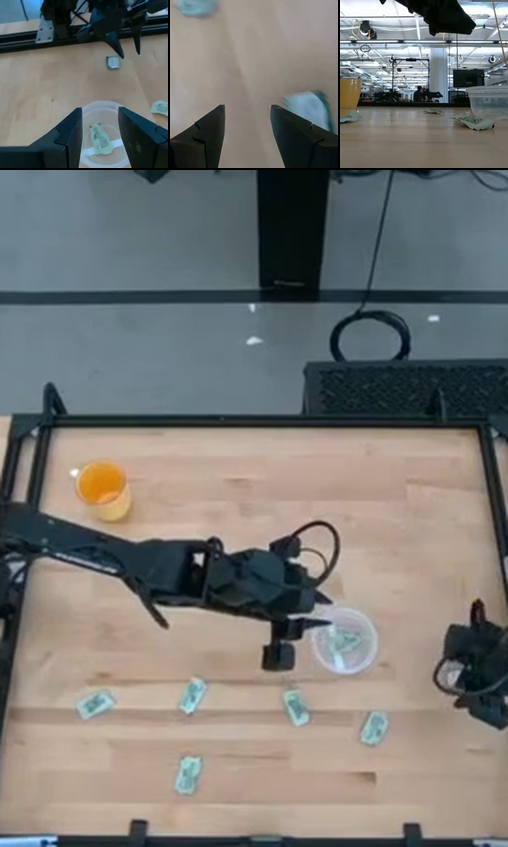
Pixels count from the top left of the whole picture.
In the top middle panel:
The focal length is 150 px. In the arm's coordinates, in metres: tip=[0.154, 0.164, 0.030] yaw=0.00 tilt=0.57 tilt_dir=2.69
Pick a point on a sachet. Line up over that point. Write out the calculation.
Sachet: at (310, 110)
Spot straight below the gripper: (270, 96)
Gap right in the picture ≈ 0.038 m
Gap up in the picture ≈ -0.008 m
Picture right, in the arm's axes = (cos(yaw), sin(yaw)) = (cos(0.00), sin(0.00)) = (1.000, 0.000)
Picture up, in the arm's axes = (-sin(yaw), cos(yaw)) = (0.000, 1.000)
Move = gap right × picture right + gap up × picture up = 0.038 × (1.000, 0.000) + (-0.008) × (0.000, 1.000) = (0.038, -0.008) m
Goal = tip + move = (0.154, 0.164) + (0.038, -0.008) = (0.192, 0.156) m
Length of the move = √(0.038² + (-0.008)²) = 0.039 m
Lined up before the move (within 0.02 m)? 0.039 ≥ 0.02, so no
